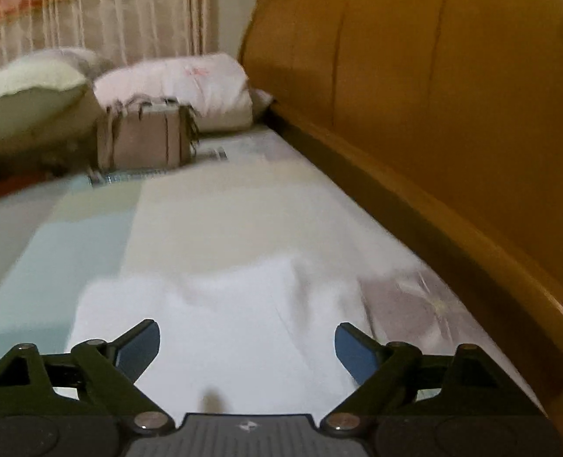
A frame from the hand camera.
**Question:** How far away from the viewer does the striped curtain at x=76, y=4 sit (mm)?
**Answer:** About 1587 millimetres

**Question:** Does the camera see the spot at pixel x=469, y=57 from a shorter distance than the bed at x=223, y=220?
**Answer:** Yes

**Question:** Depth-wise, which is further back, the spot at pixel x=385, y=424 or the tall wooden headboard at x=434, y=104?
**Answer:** The tall wooden headboard at x=434, y=104

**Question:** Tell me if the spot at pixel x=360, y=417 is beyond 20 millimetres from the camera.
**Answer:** Yes

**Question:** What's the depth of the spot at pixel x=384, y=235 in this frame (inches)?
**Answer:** About 15.0 inches

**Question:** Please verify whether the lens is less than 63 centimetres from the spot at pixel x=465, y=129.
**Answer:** Yes

